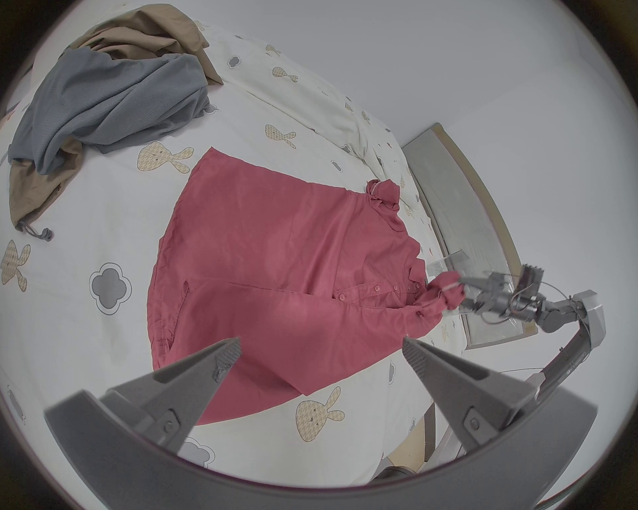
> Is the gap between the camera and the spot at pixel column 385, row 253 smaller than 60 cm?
yep
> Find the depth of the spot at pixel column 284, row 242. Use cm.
Approximately 24.0 cm.
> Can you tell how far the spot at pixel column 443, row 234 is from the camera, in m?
About 0.937 m.
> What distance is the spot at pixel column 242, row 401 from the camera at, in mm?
Its depth is about 125 mm.
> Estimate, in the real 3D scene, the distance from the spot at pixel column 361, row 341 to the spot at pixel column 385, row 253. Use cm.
Somewhere around 21.9 cm.
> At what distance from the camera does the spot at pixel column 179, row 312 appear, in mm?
Somewhere near 134 mm.
